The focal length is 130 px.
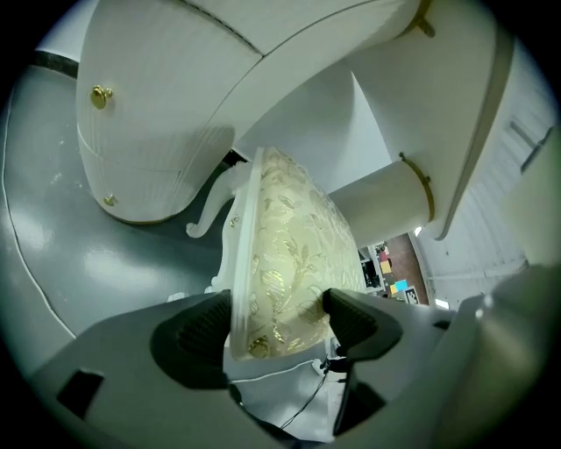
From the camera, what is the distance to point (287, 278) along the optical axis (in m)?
0.08

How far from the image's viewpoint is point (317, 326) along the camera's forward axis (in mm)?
82

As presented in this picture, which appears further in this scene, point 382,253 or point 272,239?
point 382,253

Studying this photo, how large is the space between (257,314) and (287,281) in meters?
0.03

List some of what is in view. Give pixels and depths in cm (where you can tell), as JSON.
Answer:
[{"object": "white table", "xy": [174, 89]}, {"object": "stool seat", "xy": [289, 262], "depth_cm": 8.9}]

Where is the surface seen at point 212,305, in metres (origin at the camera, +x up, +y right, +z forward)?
(-0.044, -0.037, 0.059)

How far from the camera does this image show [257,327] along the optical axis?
0.06m

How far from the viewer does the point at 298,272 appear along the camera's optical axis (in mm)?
90

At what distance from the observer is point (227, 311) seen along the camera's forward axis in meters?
0.07

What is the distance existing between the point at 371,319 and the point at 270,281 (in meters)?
0.06

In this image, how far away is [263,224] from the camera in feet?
0.30

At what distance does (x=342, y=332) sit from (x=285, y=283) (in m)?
0.05

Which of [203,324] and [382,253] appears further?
[382,253]

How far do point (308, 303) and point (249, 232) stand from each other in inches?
2.57

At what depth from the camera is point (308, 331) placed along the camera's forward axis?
7.7 cm

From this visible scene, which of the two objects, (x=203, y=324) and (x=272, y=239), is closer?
(x=203, y=324)

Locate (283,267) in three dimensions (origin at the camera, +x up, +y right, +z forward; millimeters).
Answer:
(-29, 1, 85)

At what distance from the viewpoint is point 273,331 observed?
6.7cm
